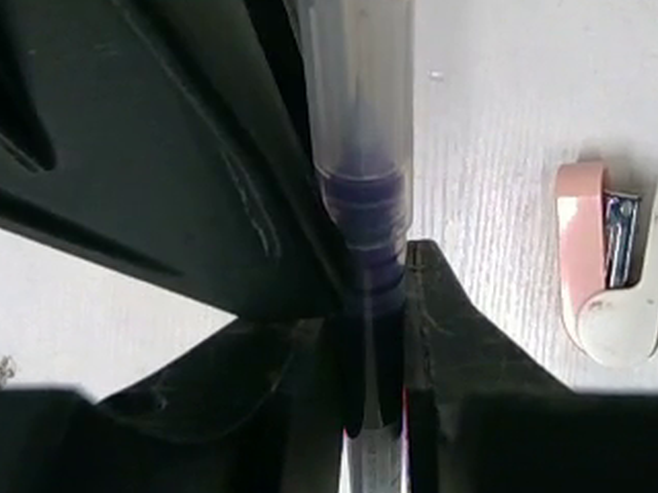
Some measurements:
* **the point at [373, 296]-the point at [303, 432] closer to camera:** the point at [303, 432]
* **the point at [340, 346]-the point at [348, 56] closer to camera:** the point at [348, 56]
* **the point at [214, 491]-the point at [229, 274] closer to camera:** the point at [214, 491]
* **camera depth of the point at [284, 161]:** 8.5 centimeters
* **estimated 3D distance, the point at [348, 56] to the point at [229, 274]:** 2.9 centimeters
* **estimated 3D distance, the point at [284, 161] to the point at [214, 491]:** 4.1 centimeters
* **straight-line distance the point at [340, 346] to the point at [303, 432]:** 3.2 centimeters
